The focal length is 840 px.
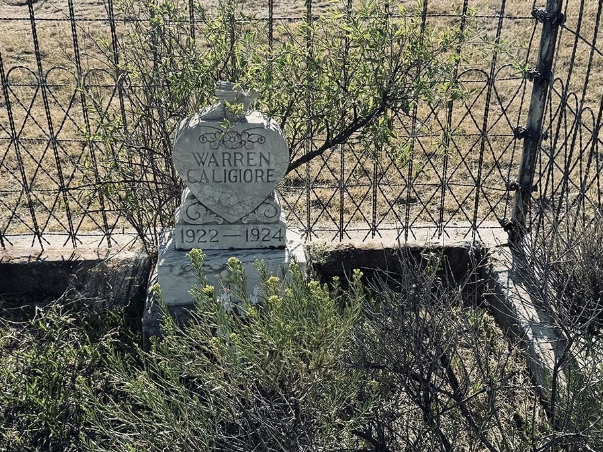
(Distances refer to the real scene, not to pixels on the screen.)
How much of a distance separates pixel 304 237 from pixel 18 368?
1.70 m

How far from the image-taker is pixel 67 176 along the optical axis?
611 cm

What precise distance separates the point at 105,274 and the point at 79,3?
662cm

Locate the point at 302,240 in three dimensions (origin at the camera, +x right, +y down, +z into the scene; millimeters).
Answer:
(4, 78, 4488)

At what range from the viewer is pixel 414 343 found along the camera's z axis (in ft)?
9.34

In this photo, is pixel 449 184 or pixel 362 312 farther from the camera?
pixel 449 184

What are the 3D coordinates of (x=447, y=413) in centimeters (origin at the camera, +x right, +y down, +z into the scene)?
(57, 73, 326)

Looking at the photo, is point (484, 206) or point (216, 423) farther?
point (484, 206)

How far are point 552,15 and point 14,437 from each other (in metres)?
3.35

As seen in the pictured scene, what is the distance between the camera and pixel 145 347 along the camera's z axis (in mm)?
4215

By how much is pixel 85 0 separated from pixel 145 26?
6.08 m

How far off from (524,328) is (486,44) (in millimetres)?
5156

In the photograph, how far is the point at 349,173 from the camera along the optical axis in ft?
20.5

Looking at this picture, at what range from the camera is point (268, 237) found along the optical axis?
14.2 ft

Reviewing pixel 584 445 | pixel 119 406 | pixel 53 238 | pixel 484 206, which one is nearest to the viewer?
pixel 584 445

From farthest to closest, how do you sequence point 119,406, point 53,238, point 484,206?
point 484,206, point 53,238, point 119,406

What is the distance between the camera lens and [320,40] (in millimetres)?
4559

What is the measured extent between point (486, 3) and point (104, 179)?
21.5 ft

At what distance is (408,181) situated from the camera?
4.79 m

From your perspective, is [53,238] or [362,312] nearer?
[362,312]

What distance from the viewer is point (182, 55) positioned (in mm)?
4403

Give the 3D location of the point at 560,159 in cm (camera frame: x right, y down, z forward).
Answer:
(173, -45, 559)

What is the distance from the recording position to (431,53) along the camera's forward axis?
4407 millimetres
